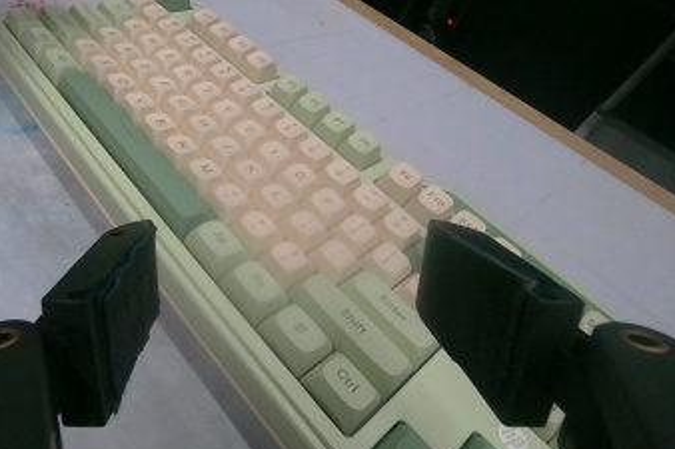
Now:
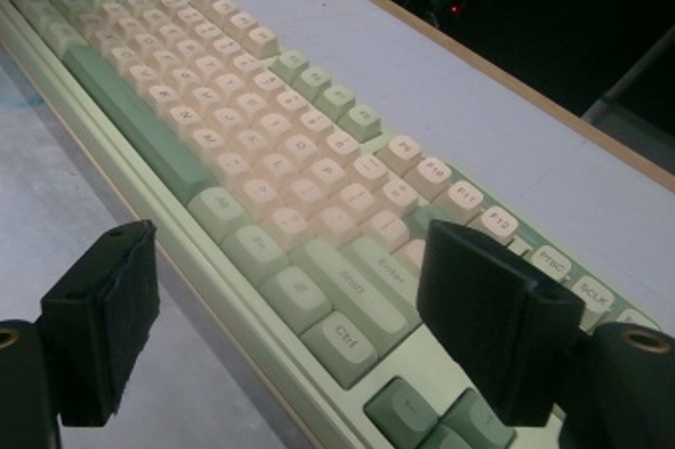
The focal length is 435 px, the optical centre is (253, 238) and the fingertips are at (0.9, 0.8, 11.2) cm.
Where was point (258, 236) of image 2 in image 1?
[257, 273]
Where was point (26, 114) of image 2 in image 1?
[21, 142]
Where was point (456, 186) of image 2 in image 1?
[458, 216]
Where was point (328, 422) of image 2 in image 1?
out of view
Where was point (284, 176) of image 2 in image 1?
[283, 208]
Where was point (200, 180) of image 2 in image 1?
[197, 214]
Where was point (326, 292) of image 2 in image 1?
[327, 332]
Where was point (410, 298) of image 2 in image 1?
[413, 337]
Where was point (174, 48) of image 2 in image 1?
[171, 74]
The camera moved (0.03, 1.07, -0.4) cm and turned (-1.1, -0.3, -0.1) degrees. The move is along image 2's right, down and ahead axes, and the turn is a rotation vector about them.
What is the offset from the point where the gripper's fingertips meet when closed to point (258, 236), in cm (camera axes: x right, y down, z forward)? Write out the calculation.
Same point in image 1: (257, 273)
Lens distortion: small
Without the rotation = (257, 273) rotated by (1.1, 0.3, 0.1) degrees = (259, 265)
Disparity in y = 265 - 236 = 29 px
Pixels from centre = 265 - 238 = 27 px
Depth = (focal length × move down - pixels from centre × move ahead) / disparity = (435 × 1.07 - 27 × (-0.4)) / 29 = (465.45 - (-10.8)) / 29 = 476.25 / 29 = 16.4 cm
Right of the camera = (x - centre x) × depth / focal length = (258 - 253) × 16.4 / 435 = 0.2 cm
Down from the camera = (y - centre y) × depth / focal length = (236 - 238) × 16.4 / 435 = -0.1 cm
Offset = (right, down, depth) - fingertips = (0.2, -0.1, 16.4) - (0.9, 0.8, 11.2) = (-0.7, -0.9, 5.2) cm
Between the fingers? no
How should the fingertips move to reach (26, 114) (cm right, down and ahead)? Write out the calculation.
Same point in image 1: (21, 142)
Lens distortion: small
Without the rotation = (21, 142) rotated by (1.1, 0.3, 0.1) degrees = (23, 133)
Disparity in y = 133 - 114 = 19 px
Pixels from centre = 133 - 238 = -105 px
Depth = (focal length × move down - pixels from centre × move ahead) / disparity = (435 × 1.07 - (-105) × (-0.4)) / 19 = (465.45 - 42) / 19 = 423.45 / 19 = 22.3 cm
Right of the camera = (x - centre x) × depth / focal length = (26 - 253) × 22.3 / 435 = -11.6 cm
Down from the camera = (y - centre y) × depth / focal length = (114 - 238) × 22.3 / 435 = -6.4 cm
Offset = (right, down, depth) - fingertips = (-11.6, -6.4, 22.3) - (0.9, 0.8, 11.2) = (-12.5, -7.2, 11.1) cm
Between the fingers? no
